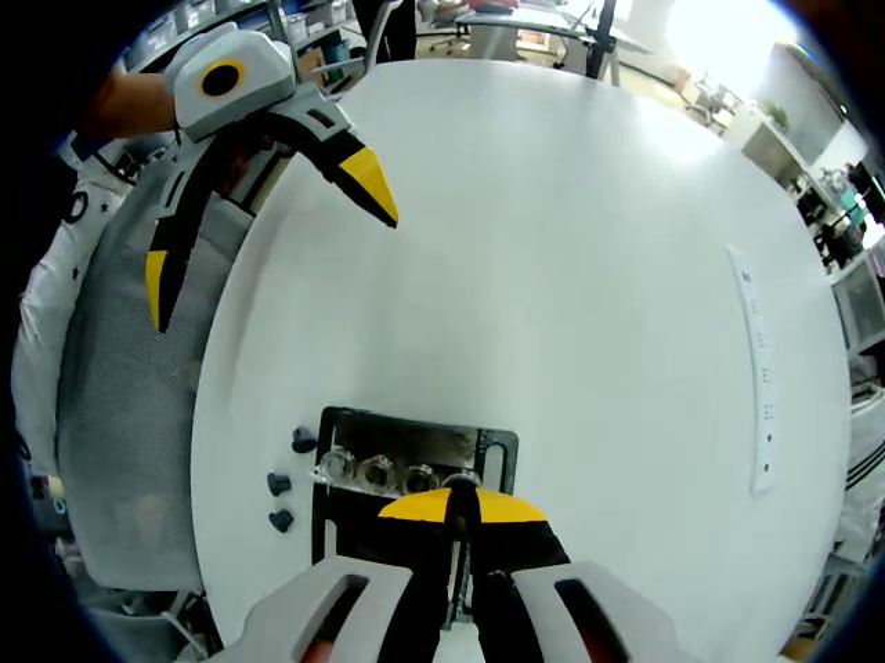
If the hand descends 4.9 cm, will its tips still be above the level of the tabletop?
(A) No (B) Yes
B
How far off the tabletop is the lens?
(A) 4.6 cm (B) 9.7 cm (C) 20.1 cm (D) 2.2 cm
C
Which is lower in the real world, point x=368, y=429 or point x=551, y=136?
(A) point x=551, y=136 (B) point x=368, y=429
A
